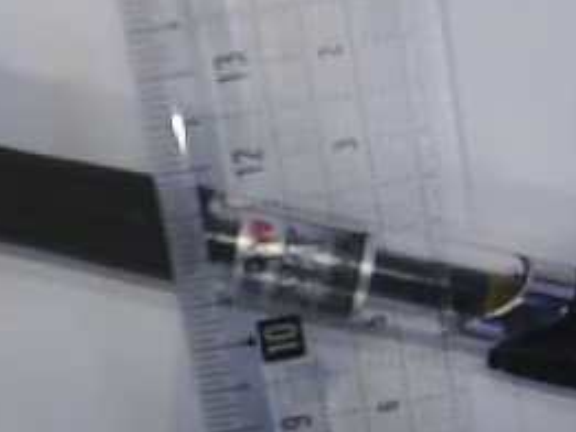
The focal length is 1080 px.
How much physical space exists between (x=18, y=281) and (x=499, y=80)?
0.062 metres

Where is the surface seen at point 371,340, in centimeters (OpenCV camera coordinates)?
(1.0, 1.5, 12.6)

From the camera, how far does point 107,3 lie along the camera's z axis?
0.126 m

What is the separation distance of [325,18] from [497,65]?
2.1cm

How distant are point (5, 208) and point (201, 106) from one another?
2.4 centimetres

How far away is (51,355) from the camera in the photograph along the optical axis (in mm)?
132

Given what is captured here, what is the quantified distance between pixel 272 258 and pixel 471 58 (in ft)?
0.108

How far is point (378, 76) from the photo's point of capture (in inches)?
4.91

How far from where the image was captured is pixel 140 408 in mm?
132

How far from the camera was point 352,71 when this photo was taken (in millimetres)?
124

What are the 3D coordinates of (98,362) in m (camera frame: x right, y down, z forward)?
(-0.023, 0.018, 0.132)

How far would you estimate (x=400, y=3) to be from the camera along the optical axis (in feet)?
0.410

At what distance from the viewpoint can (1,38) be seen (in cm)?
12.7

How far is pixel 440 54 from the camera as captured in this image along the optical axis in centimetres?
12.7

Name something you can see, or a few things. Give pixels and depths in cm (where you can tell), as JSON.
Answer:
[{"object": "transparent ruler", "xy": [316, 243]}, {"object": "black pen", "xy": [27, 197], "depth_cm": 12.1}]
